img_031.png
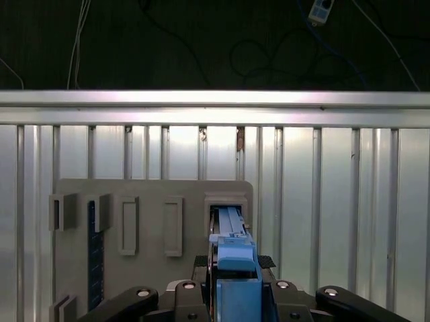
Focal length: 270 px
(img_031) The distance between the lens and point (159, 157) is 11.1 in.
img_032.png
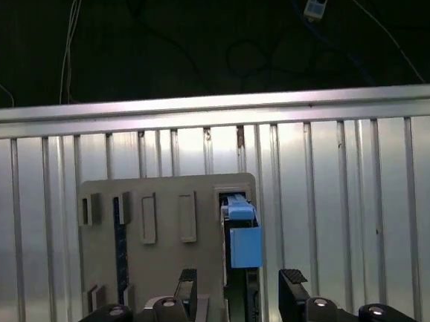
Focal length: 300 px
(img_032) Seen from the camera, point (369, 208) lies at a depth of 13.6 in.
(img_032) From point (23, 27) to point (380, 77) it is 58.6 in.
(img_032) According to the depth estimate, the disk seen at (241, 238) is 7.6 in from the camera.
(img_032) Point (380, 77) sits 46.0 in from the camera.
